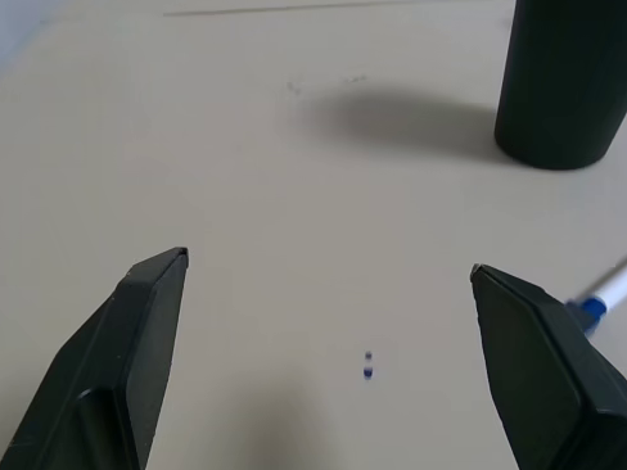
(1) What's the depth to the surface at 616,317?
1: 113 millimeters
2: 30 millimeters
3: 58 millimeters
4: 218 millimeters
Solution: 4
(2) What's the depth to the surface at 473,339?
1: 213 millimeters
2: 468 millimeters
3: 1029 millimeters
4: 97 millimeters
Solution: 1
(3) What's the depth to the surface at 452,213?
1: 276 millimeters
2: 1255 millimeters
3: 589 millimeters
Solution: 1
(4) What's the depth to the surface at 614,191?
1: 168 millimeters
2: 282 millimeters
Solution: 2
